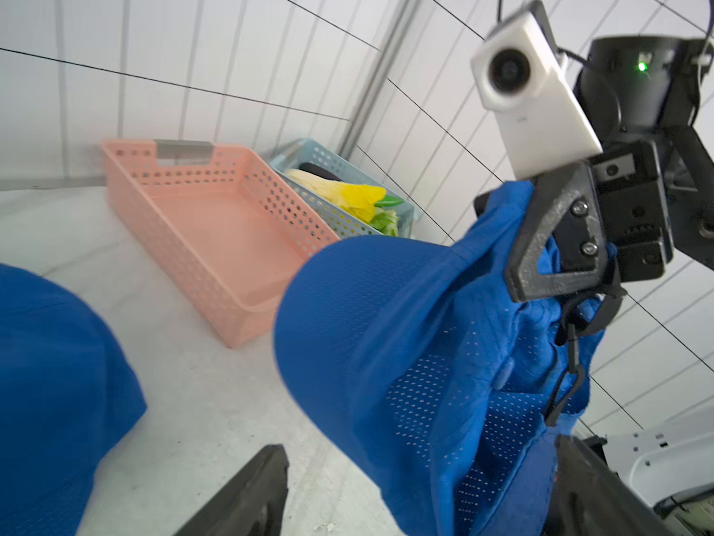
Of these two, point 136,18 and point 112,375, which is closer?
point 112,375

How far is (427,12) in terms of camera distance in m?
0.638

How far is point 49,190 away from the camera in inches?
18.07

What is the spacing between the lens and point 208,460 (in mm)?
329

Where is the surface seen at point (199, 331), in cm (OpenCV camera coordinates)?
(-18.2, 7.1, 41.3)

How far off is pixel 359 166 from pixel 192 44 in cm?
41.1

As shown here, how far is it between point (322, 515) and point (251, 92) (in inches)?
24.03

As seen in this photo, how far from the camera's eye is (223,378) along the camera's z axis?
15.21 inches

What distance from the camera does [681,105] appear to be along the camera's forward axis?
16.0 cm

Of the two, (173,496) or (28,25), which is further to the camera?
(28,25)

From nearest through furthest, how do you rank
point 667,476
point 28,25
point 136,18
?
1. point 667,476
2. point 28,25
3. point 136,18

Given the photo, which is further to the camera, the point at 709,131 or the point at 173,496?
the point at 709,131

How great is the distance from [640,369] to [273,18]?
0.869 meters

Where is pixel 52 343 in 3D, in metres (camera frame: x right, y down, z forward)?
(-0.223, 0.053, 0.277)

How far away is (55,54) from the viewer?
1.370 feet

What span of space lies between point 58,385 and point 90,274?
176mm

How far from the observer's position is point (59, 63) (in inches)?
16.73

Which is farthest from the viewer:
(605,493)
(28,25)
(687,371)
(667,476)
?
(687,371)

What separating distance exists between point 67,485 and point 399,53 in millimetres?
784

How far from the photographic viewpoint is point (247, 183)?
59.9cm

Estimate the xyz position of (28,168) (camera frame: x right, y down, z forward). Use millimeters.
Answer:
(-403, -116, 473)

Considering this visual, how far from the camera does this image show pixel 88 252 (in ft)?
1.387

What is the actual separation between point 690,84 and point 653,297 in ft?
1.658
